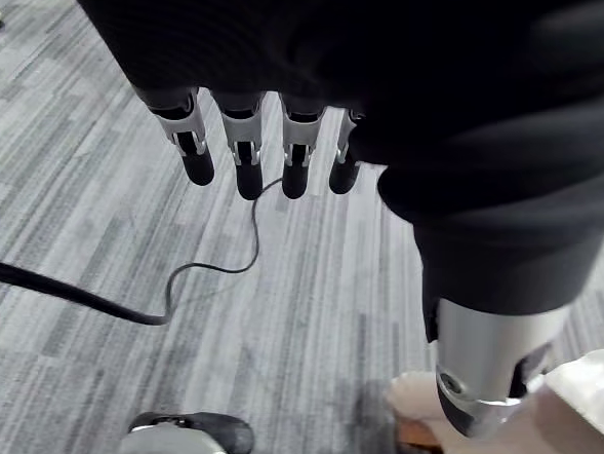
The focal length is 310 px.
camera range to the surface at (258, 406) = 20.9 inches
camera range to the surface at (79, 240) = 24.2 inches
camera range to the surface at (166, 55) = 2.9 inches
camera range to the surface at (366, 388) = 22.5 inches
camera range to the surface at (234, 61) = 2.8 inches
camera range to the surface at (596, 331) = 28.3 inches
